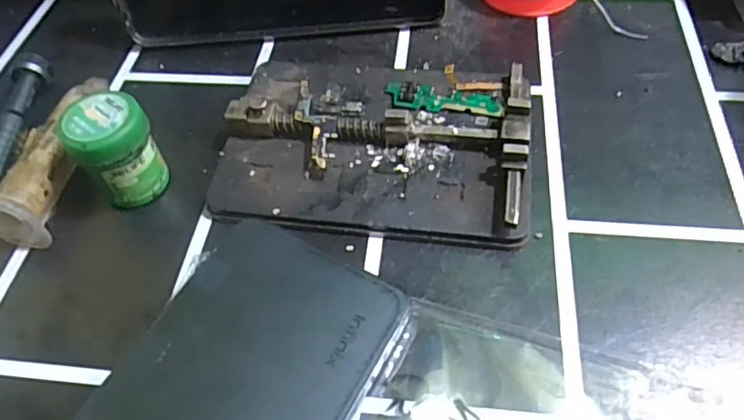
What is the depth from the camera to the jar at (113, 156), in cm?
22.7
